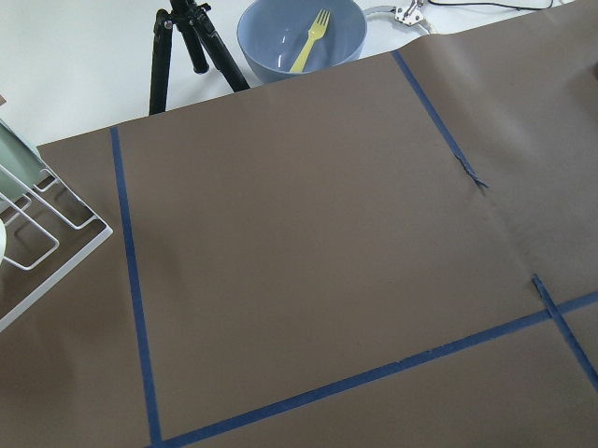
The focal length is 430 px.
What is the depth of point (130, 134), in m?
0.561
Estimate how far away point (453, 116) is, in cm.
55.3
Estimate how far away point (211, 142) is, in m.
0.550
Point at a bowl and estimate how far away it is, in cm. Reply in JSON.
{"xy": [273, 27], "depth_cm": 70.2}
